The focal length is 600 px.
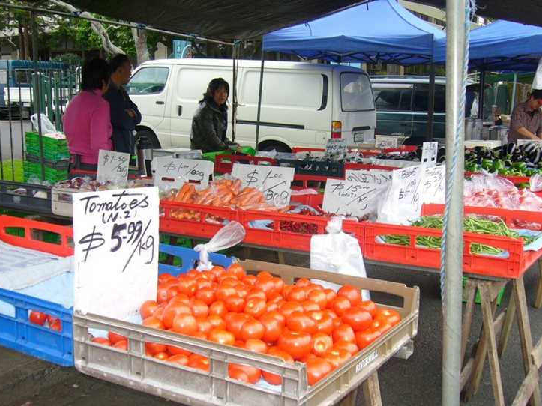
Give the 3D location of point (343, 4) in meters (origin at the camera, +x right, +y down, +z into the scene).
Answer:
(0.84, -2.29, 6.92)

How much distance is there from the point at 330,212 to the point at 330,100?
271 inches

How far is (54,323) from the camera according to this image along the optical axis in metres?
2.14

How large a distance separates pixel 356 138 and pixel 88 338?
9.51m

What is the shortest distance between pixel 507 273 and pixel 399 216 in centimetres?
92

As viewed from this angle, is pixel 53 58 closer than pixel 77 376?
No

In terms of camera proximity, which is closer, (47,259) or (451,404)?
(451,404)

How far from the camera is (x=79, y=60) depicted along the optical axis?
2838 cm

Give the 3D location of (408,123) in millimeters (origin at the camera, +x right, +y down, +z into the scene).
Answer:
(3315, -1919, 14414)

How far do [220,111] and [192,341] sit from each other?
5.85m

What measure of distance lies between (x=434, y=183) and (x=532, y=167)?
266 cm

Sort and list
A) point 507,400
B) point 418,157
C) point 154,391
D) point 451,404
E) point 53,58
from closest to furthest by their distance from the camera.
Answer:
point 154,391 < point 451,404 < point 507,400 < point 418,157 < point 53,58

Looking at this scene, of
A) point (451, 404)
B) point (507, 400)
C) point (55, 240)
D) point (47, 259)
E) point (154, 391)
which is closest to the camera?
point (154, 391)

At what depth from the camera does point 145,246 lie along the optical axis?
2385mm

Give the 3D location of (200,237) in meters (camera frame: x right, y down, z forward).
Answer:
(-0.46, 0.22, 3.88)

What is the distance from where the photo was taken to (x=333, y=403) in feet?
5.85

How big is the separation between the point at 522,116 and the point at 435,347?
6.03 m

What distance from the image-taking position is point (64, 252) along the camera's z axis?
3.15m

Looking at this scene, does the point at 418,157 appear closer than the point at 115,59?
No

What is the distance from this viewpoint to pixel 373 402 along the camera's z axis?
2.28 m

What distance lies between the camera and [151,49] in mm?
23437

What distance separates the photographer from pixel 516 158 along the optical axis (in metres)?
6.91

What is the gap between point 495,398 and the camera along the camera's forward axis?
3.11 m
